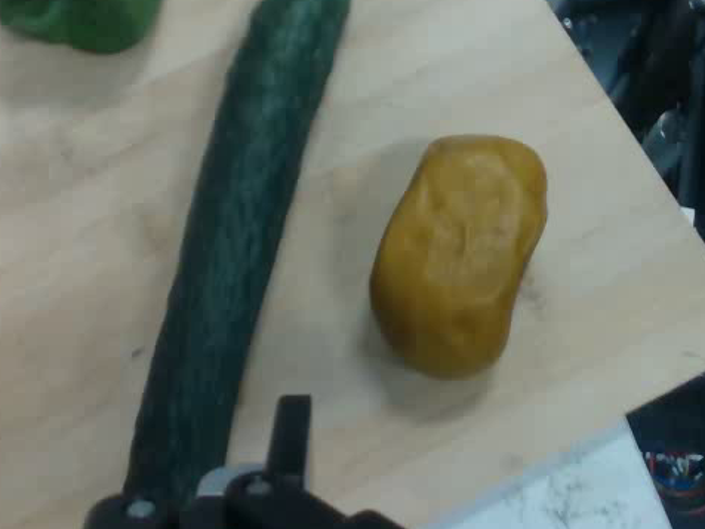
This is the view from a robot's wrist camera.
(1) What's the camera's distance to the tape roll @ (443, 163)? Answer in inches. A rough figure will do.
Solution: no tape roll in view
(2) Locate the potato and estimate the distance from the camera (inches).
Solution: (461, 254), 12 in
